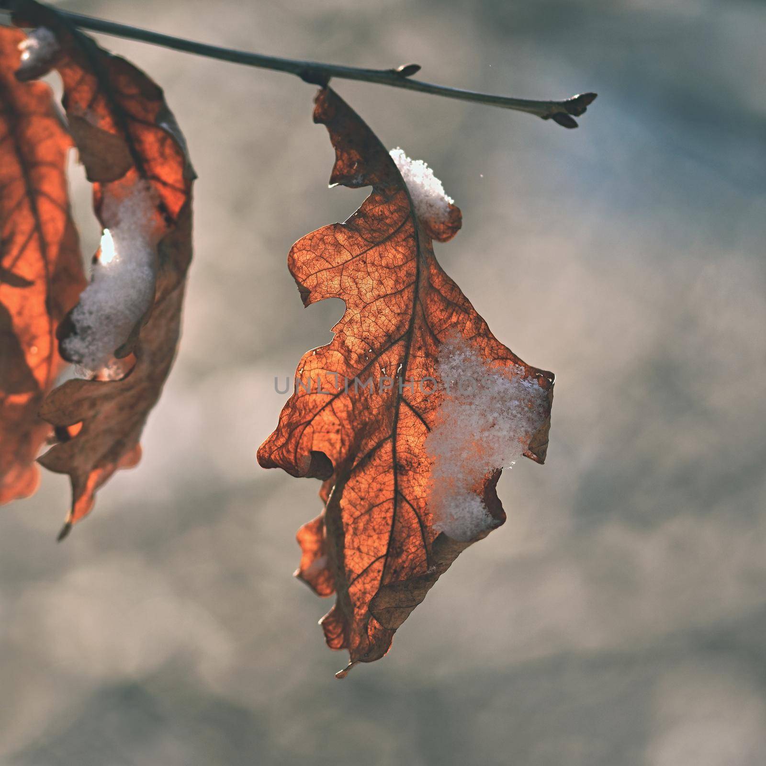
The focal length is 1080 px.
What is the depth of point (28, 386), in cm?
23.0
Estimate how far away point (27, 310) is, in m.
0.229
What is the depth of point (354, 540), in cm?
19.8
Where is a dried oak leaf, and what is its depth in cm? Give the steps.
Location: (368, 420)
Opposite edges: (373, 658), (377, 140)
Size in the image = √((377 − 373)² + (658 − 140)²) = 518 px
Actual size ≈ 9.5 cm
Distance = focal length × actual size ÷ size in the image = 1080 × 9.5 ÷ 518 = 19.8 cm
